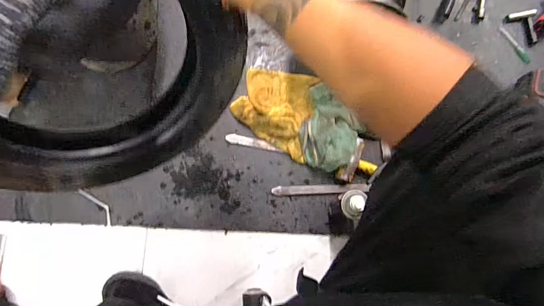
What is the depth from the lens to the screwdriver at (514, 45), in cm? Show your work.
Opposite edges: (500, 25), (529, 63)
Physical span parallel to the image plane ≈ 12.8 cm
Span in pixels = √((529 - 500)² + (63 - 25)²) = 48 px
Focal length ≈ 340 px
Distance from the camera = focal length · physical span / span in pixels = 340 · 12.8 / 48 = 90.7 cm
